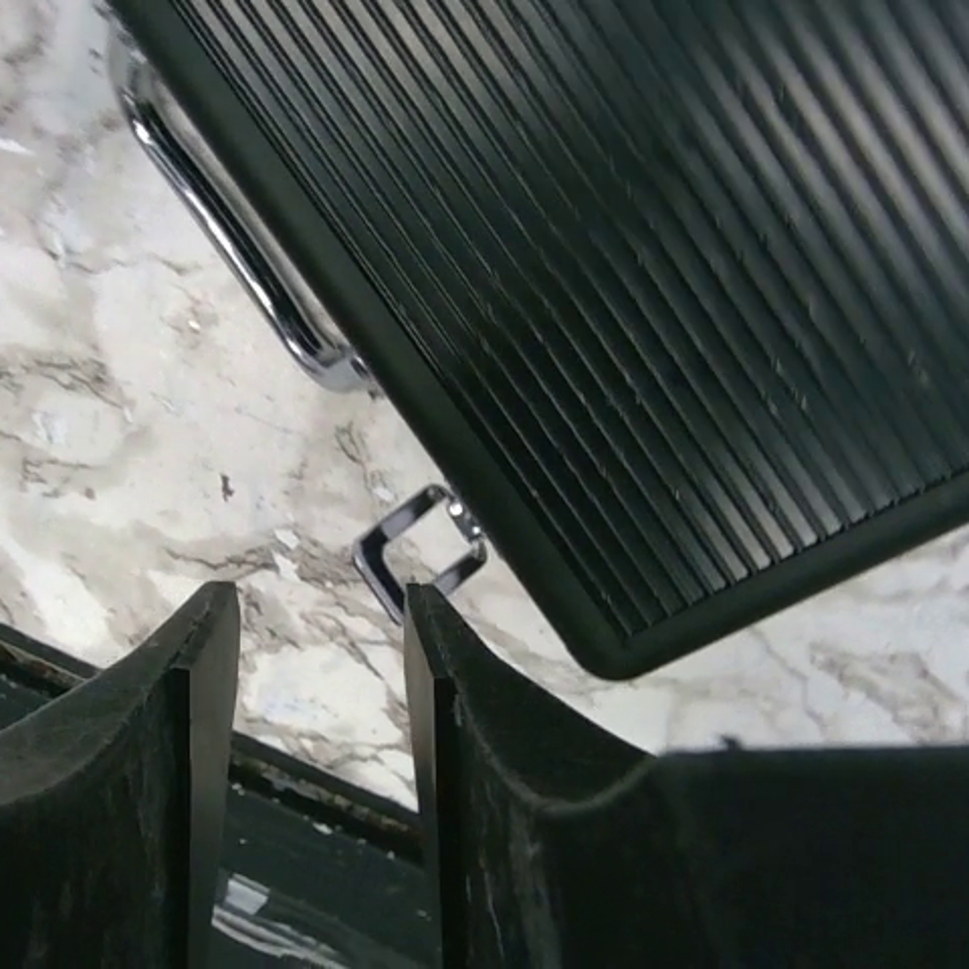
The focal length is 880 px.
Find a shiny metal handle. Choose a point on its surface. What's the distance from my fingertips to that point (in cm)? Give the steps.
Where the fingertips would meet: pixel (325, 601), depth: about 14.9 cm
Shiny metal handle: pixel (324, 358), depth: about 25.2 cm
Ahead = object depth - fingertip depth = 25.2 - 14.9 = 10.3 cm
Right of the fingertips: about -0.4 cm
Down from the fingertips: about -5.6 cm
Straight-line distance = sqrt(ahead^2 + right^2 + down^2) = sqrt(10.3^2 + (-0.4)^2 + (-5.6)^2) = 11.7 cm
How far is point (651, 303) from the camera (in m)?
0.173
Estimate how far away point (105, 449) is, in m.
0.299
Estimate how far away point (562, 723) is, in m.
0.086
